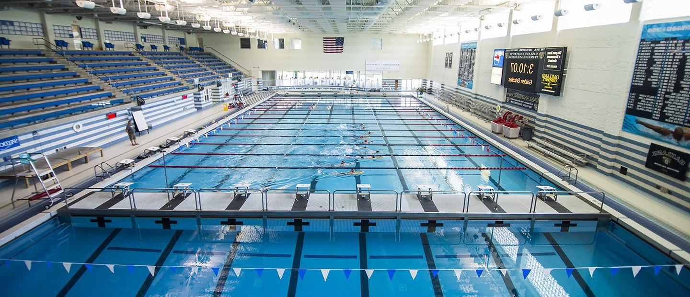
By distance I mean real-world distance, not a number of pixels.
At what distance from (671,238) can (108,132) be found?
1553 centimetres

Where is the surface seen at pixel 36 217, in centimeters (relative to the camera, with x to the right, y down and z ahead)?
(-579, 129, 606)

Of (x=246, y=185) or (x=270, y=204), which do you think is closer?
(x=270, y=204)

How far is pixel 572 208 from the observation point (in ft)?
21.3

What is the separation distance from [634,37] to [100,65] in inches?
775

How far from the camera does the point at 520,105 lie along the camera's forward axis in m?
13.2

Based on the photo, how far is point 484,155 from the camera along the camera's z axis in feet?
36.4

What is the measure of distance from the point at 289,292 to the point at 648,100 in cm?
879

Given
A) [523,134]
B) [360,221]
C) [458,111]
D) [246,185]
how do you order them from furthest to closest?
1. [458,111]
2. [523,134]
3. [246,185]
4. [360,221]

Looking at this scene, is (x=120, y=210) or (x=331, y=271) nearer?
(x=331, y=271)

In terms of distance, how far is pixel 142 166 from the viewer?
9.39 meters

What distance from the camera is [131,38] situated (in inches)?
806

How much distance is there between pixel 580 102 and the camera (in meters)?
9.73

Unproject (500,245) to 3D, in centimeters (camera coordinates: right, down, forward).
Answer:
(284, 177, 591)

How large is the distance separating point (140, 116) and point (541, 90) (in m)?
15.0

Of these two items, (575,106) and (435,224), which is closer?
(435,224)

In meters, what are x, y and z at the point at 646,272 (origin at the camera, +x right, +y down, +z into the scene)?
(4.75, 1.96, 5.08)

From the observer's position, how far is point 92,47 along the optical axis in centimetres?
1702

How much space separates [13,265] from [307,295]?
4.77 meters

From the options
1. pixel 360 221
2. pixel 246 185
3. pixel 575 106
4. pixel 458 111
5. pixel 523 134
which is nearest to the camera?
pixel 360 221

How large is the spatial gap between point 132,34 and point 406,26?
696 inches

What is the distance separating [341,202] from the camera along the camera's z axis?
662cm

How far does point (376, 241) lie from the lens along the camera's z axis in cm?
607
